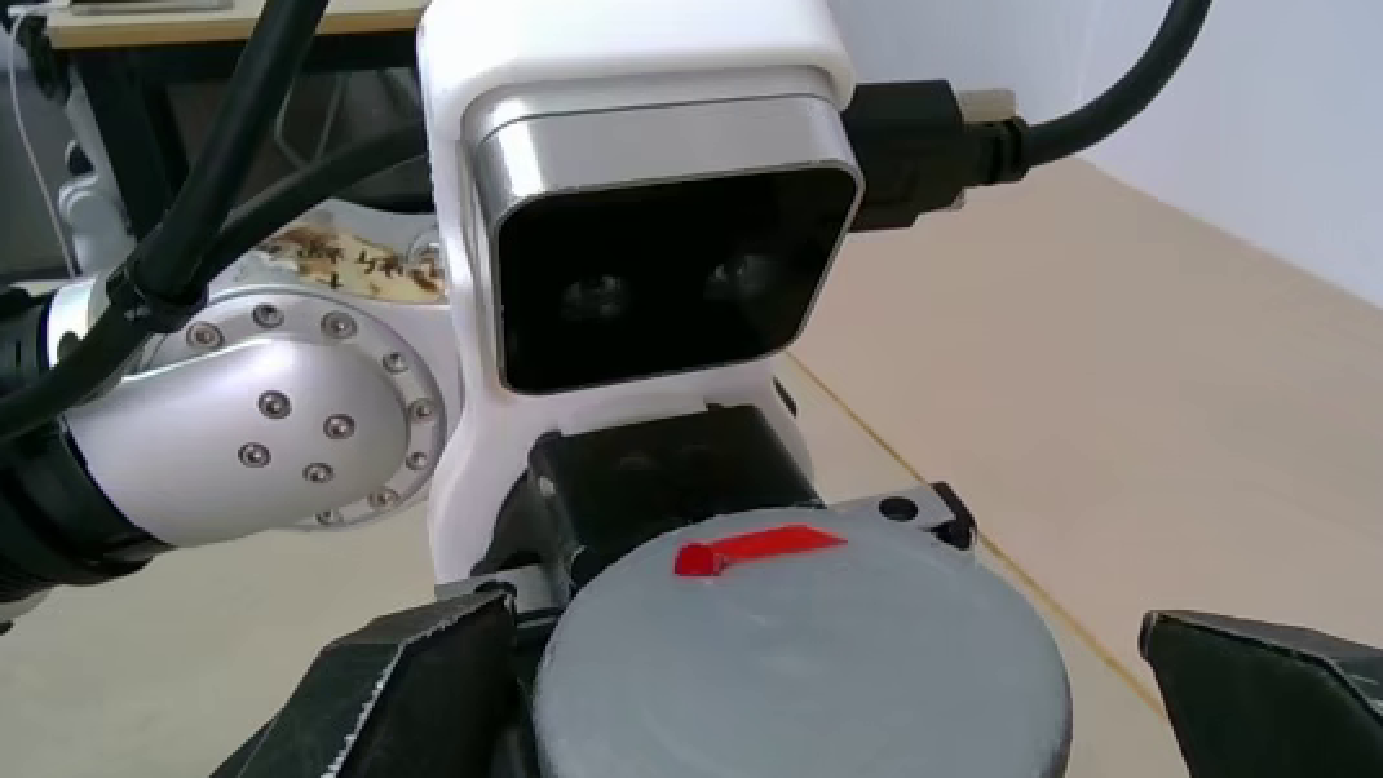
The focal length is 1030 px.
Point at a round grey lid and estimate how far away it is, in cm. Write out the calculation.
Position in the image: (802, 750)
Edge pixels: (538, 734), (1068, 734)
Size in the image = 1068 - 538 = 530 px
Physical size: about 4.2 cm
Distance from the camera = focal length * physical size / size in the image = 1030 * 4.2 / 530 = 8.2 cm
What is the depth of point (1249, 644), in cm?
8.3
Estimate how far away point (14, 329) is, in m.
0.196
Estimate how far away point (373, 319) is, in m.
0.198
